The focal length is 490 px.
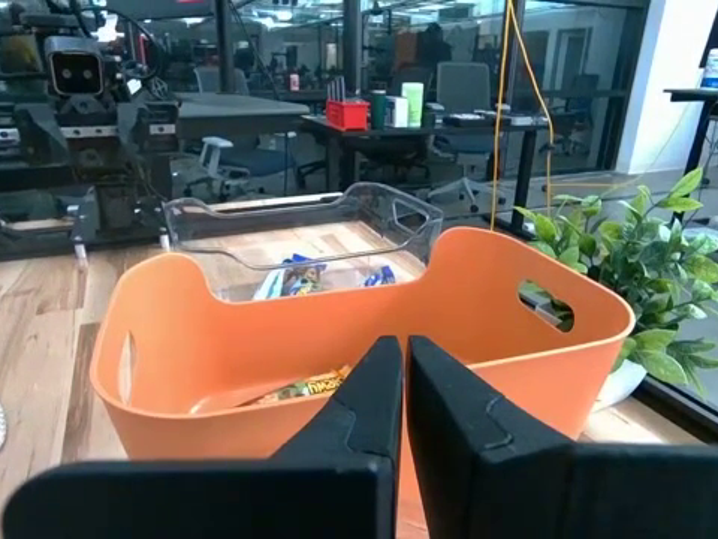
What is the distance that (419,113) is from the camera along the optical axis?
106.78 inches

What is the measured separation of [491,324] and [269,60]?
11.945 ft

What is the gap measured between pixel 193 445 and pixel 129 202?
22.87 inches

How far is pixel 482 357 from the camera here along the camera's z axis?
15.72 inches

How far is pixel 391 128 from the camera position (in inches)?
105.88

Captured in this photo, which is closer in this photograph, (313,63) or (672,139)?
(313,63)

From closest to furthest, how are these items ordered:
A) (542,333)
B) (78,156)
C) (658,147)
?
(542,333) < (78,156) < (658,147)

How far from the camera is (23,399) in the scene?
0.37 meters

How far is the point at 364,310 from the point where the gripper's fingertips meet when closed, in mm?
300

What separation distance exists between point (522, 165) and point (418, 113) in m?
1.02

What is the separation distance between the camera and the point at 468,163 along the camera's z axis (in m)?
3.68

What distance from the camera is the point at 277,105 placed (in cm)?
129.9

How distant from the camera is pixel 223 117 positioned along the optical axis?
1.13m

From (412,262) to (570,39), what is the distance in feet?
14.94

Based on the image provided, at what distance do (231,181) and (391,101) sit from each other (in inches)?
42.21

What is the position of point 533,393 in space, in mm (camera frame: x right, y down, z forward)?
(87, 62, 242)

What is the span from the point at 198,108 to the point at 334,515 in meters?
1.31

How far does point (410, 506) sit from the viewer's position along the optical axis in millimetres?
254

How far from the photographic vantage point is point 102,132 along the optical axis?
0.53 meters

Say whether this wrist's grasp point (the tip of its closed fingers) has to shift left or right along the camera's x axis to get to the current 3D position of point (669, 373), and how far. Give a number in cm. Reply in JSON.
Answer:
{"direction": "right", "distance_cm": 18.6}

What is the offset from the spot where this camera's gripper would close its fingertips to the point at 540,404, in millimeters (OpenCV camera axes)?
(83, 51, 139)

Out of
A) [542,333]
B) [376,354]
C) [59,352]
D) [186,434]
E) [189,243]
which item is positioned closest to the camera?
[376,354]

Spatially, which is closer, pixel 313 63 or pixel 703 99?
pixel 703 99

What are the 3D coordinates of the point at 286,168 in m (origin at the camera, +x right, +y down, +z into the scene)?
(-0.481, -0.671, 3.224)

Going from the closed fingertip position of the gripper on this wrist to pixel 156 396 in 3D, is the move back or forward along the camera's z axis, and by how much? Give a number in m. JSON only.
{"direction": "forward", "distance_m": 0.194}

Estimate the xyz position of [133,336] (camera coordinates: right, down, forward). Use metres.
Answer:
(-0.128, 0.038, 0.274)

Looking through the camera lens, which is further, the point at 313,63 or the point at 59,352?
the point at 313,63
